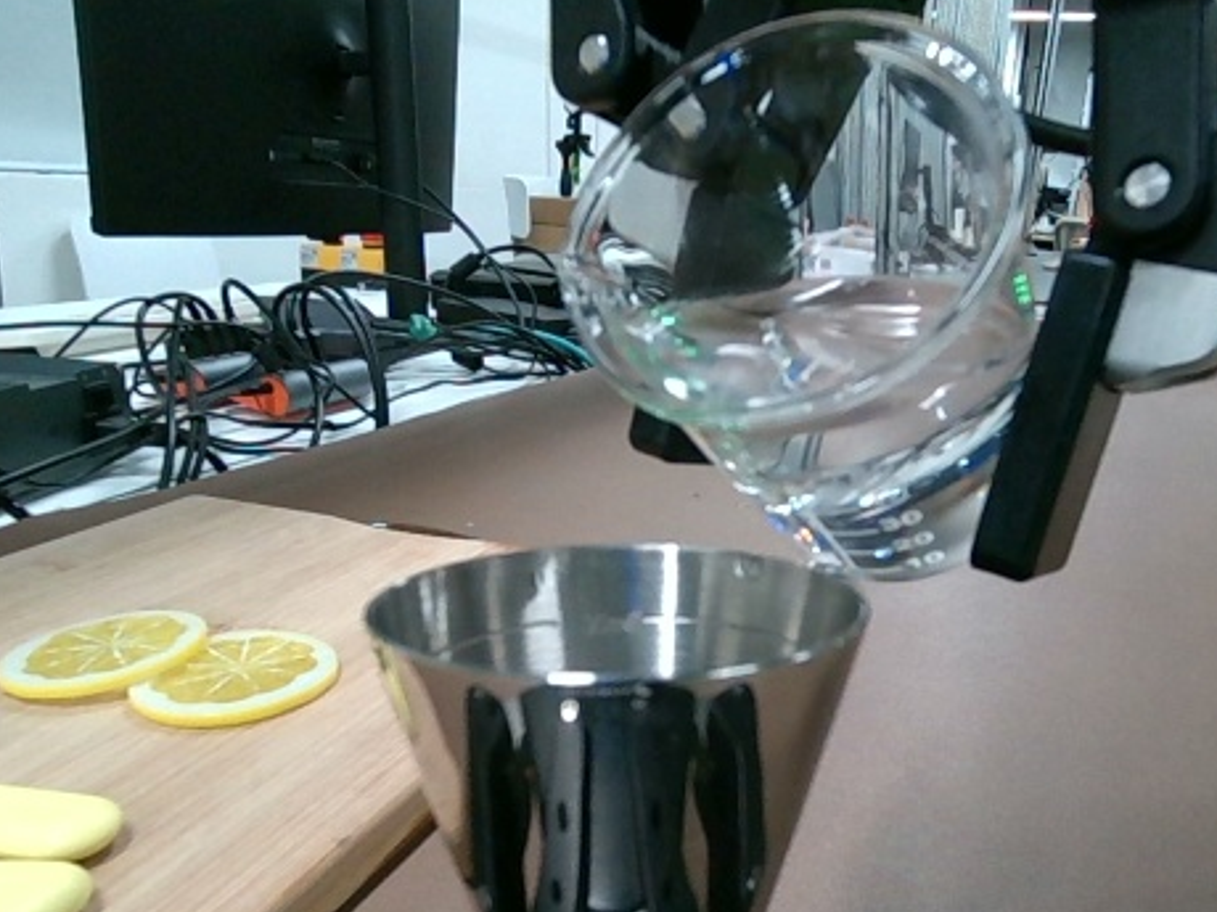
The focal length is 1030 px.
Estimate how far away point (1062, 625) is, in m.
0.434
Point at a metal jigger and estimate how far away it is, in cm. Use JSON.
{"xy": [615, 707], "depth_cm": 8.1}
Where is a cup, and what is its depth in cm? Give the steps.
Location: (792, 270)
Opposite edges: (739, 488), (883, 17)
Size in the image = √((883 − 739)² + (488 − 17)²) = 493 px
True size ≈ 6.6 cm
Distance from the camera = focal length × true size ÷ size in the image = 1030 × 6.6 ÷ 493 = 13.8 cm
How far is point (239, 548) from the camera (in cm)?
41.9
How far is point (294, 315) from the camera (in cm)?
77.9
